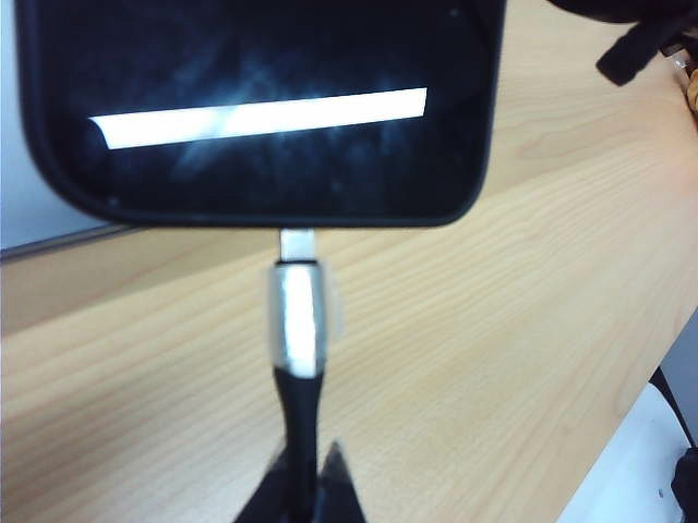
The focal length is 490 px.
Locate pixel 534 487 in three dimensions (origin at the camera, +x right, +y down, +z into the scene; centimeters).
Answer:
(9.0, 11.5, 25.4)

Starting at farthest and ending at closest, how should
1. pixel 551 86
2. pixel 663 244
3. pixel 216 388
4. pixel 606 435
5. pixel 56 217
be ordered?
pixel 663 244, pixel 551 86, pixel 606 435, pixel 216 388, pixel 56 217

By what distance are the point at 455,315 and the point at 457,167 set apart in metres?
0.173

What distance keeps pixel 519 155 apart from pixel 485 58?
0.277m

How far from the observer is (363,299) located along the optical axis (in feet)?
0.719

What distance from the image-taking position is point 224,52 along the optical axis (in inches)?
2.66

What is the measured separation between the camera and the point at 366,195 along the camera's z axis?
0.082 meters

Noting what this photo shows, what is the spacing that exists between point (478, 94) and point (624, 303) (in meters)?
0.352

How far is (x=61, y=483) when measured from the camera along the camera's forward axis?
133mm

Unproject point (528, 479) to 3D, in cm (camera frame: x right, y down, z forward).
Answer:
(8.6, 11.0, 25.3)

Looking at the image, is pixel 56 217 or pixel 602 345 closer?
pixel 56 217

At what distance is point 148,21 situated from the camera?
6.2 centimetres

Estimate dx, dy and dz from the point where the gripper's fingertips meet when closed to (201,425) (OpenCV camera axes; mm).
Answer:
(-41, 14, 65)

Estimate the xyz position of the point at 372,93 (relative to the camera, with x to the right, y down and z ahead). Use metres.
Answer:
(0.002, -0.027, 0.080)

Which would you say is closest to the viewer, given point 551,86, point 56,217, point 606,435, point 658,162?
point 56,217

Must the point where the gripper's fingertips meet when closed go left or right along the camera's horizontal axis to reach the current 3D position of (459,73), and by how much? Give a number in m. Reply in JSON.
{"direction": "right", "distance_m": 0.027}

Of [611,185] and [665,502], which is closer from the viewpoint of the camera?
[665,502]

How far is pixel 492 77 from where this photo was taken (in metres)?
0.093

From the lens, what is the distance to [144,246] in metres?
0.165

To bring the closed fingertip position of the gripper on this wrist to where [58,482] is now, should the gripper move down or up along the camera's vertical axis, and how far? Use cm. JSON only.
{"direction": "down", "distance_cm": 2.1}

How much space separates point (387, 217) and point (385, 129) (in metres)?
0.015

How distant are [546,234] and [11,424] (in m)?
0.310

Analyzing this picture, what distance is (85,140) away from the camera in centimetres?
6.0

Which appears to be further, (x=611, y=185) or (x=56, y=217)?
(x=611, y=185)

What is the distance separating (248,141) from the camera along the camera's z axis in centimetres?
7.0

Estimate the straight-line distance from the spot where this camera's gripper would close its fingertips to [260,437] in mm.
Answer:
83

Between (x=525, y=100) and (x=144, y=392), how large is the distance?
1.118ft
